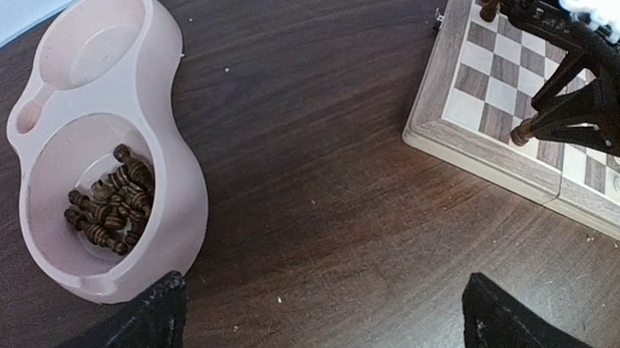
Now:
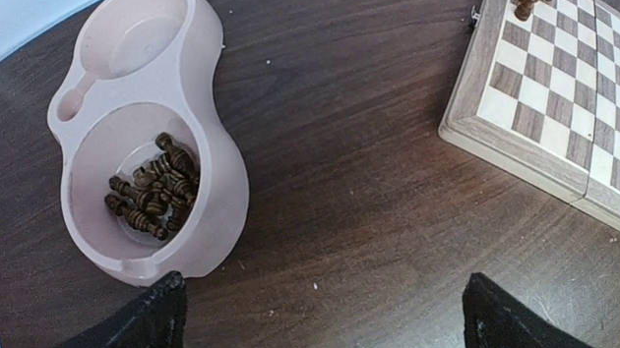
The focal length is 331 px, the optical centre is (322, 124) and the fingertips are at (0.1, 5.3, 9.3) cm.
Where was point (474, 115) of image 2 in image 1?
[439, 118]
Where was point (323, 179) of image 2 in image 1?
[283, 189]
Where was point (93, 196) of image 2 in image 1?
[52, 210]
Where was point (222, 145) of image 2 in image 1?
[179, 156]
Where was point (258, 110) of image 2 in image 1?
[217, 119]
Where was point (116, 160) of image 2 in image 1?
[75, 173]
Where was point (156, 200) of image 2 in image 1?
[115, 213]
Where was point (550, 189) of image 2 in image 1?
[522, 191]
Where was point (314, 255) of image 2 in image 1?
[277, 267]
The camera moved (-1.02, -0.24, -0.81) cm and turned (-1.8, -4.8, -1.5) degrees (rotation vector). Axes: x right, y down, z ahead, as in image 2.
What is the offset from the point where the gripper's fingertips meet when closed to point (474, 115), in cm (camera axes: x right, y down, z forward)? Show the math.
Match in image 1: (439, 118)
Lens distortion: small
Corrected for the turn = (439, 118) rotated by (1.8, 4.8, 1.5) degrees = (472, 111)
Shift in y = 111 − 115 = -4 px, too small to triangulate
Depth ≈ 25.0 cm
Right of the camera ≈ 12.4 cm
Down from the camera ≈ -0.7 cm
From the fingertips = (right, down, depth) − fingertips = (12.4, -0.7, 25.0) − (0.1, 5.3, 9.3) = (12.3, -6.0, 15.7) cm
Would the fingertips close on that exact spot? no
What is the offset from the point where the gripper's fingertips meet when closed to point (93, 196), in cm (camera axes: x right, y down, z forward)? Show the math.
Match in image 1: (52, 210)
Lens distortion: too large to triangulate
Depth ≈ 22.6 cm
Right of the camera ≈ -19.1 cm
Down from the camera ≈ 6.0 cm
From the fingertips = (right, down, depth) − fingertips = (-19.1, 6.0, 22.6) − (0.1, 5.3, 9.3) = (-19.2, 0.7, 13.3) cm
Would the fingertips close on that exact spot? no
